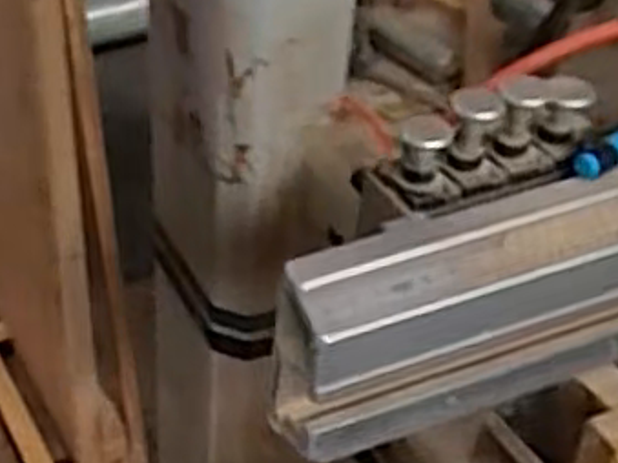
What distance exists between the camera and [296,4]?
101.0 centimetres

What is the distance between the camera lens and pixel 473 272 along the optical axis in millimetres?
396

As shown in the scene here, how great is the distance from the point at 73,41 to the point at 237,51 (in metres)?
0.400

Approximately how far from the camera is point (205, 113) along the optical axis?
1118 millimetres

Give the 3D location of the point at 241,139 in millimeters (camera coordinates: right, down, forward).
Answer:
(-73, -97, 1097)

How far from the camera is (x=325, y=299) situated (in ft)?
1.213

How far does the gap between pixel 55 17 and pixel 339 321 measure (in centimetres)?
40.2

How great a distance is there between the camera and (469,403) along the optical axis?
0.432 meters

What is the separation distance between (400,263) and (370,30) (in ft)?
2.918

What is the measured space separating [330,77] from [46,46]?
414 millimetres

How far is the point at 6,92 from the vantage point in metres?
0.856

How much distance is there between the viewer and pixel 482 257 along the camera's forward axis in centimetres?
40.0

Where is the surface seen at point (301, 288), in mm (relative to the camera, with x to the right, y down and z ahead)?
(-3, 20, 369)

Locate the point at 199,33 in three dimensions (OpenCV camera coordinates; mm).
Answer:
(-121, -218, 1140)

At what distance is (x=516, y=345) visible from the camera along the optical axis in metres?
0.429

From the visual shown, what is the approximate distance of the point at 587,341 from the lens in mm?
452
